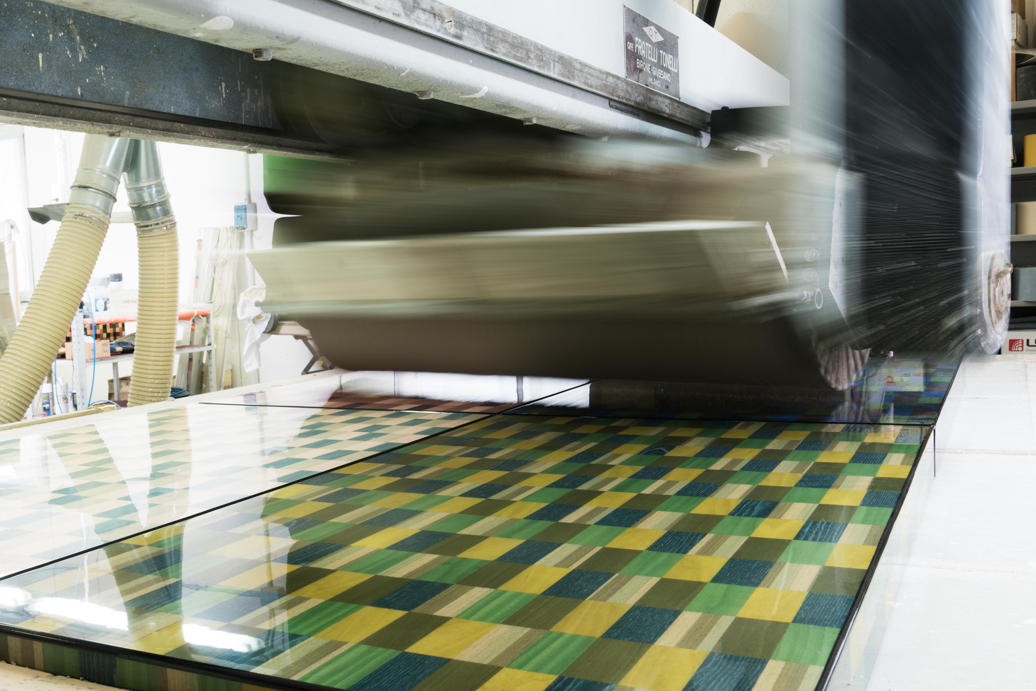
**Question:** Measure the straight-line distance from the spot at 408,69 to the tan ribbed duct hose @ 152,276. Give it in m. Tell me briefly.
**Answer:** I get 2.27 m.

**Question:** please estimate depth for the spot at 886,109
Give it in m. Tell me briefly.
**Answer:** I'd say 3.30 m.

**Question:** From this vantage point, how far off is the tan ribbed duct hose @ 152,276 in m? Tell me briefly.
**Answer:** It's 4.00 m away.

**Question:** Depth-wise, which is further back, the spot at 808,338 or the spot at 408,69? Tell me briefly.
**Answer:** I think the spot at 808,338.

**Question:** What's the depth to the spot at 78,258 in m? Tell me briefly.
**Answer:** The depth is 3.53 m.

